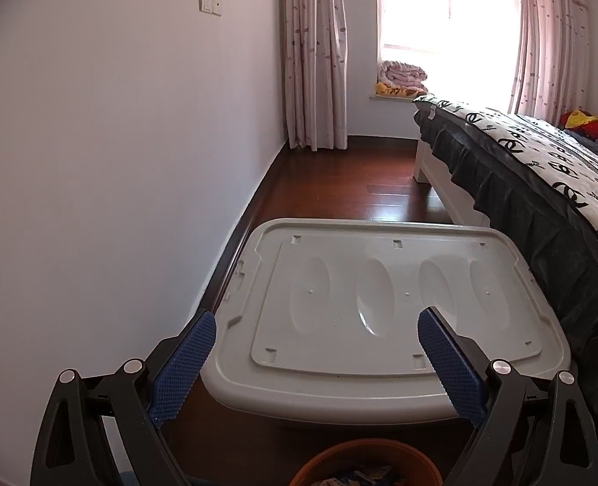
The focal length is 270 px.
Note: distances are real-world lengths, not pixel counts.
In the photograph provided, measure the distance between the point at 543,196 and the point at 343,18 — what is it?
1.81 meters

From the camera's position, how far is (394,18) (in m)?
1.56

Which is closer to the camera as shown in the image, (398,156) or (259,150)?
(259,150)

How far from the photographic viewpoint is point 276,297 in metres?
0.47

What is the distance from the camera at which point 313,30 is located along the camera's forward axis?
4.722 feet

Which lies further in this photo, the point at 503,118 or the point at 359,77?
the point at 359,77

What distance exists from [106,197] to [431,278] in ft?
2.17

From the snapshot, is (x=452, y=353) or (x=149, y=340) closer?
(x=452, y=353)

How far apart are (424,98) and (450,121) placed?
364 millimetres

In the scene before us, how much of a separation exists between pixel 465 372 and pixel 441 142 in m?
1.18

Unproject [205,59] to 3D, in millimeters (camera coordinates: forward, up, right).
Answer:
(695, 606, -323)

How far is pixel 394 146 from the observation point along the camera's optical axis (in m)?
2.07

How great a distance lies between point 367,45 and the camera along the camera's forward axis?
157.4 centimetres

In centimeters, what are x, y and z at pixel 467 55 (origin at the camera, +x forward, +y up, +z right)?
(162.4, 174.0, 151.2)

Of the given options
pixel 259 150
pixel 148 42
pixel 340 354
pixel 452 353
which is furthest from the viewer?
pixel 259 150

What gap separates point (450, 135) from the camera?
0.92 metres

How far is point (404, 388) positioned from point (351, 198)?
1.23m

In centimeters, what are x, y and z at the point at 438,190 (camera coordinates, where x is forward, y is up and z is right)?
(119.0, 26.6, 69.9)

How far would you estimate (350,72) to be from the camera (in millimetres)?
1730

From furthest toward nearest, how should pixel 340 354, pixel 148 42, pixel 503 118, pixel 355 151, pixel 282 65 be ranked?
pixel 355 151 > pixel 282 65 > pixel 503 118 > pixel 148 42 > pixel 340 354

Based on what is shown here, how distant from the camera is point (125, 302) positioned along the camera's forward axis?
0.49 meters

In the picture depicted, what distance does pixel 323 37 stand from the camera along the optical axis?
58.17 inches

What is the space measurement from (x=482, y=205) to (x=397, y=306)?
534 millimetres
